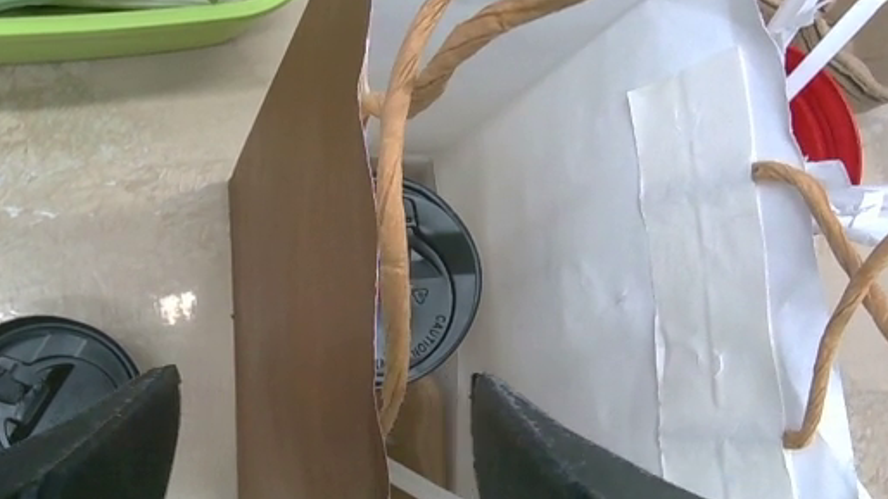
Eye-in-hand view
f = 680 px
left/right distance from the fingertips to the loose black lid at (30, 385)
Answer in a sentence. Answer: I need to move sideways to line up with the loose black lid at (30, 385), and the move is 6.1 inches left.
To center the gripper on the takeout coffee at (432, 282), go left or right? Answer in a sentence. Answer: In this image, the takeout coffee at (432, 282) sits on the gripper's right.
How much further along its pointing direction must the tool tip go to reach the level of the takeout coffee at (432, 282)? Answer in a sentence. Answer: In the gripper's forward direction, the gap from the tips to the takeout coffee at (432, 282) measures 3.9 inches.
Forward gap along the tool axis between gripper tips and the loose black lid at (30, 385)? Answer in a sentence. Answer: The approach-axis offset between the TCP and the loose black lid at (30, 385) is 3.9 inches.
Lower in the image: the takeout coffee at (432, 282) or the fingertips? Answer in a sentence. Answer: The fingertips are lower in the image.
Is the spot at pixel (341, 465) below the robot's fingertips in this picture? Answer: Yes.
